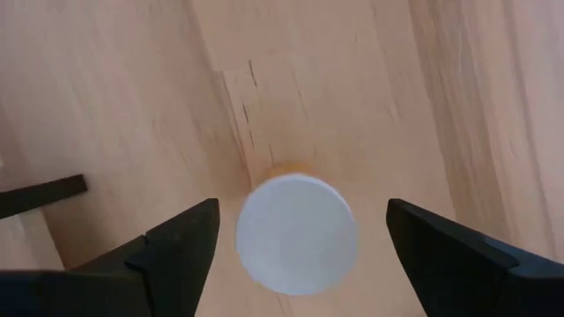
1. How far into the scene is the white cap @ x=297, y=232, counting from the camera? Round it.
4 inches
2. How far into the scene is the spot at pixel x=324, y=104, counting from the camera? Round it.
6 inches
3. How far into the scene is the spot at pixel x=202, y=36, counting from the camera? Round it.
6 inches
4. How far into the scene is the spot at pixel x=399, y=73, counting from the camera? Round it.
6 inches
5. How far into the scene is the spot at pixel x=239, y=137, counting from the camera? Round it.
6 inches
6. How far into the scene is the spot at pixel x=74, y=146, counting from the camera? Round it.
7 inches
